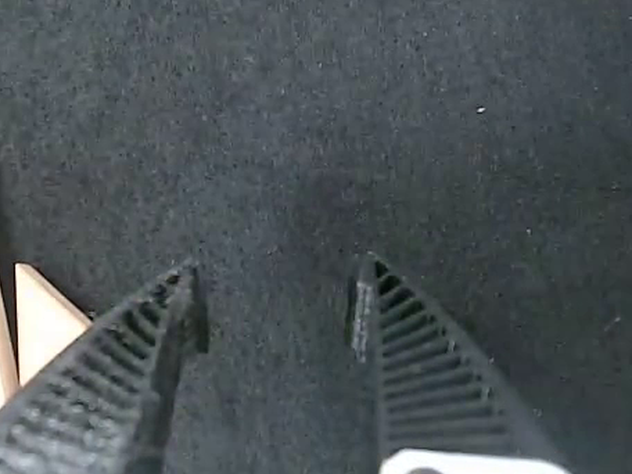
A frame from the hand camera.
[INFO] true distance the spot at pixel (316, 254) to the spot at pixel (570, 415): 0.07 metres
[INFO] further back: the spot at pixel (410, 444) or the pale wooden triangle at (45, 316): the pale wooden triangle at (45, 316)
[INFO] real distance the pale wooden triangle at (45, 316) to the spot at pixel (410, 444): 0.11 metres
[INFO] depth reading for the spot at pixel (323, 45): 0.16 metres
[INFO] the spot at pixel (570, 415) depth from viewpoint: 0.16 metres
